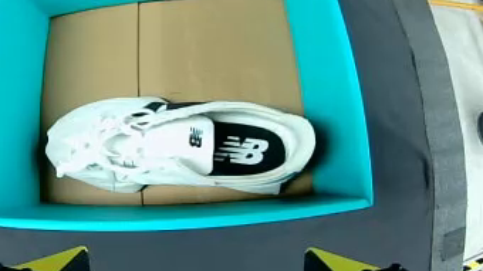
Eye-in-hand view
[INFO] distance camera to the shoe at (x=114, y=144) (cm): 28
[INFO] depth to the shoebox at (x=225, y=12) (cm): 38
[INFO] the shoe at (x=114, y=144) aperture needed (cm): 7
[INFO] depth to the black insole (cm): 31
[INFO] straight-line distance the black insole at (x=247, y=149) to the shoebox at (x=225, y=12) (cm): 20
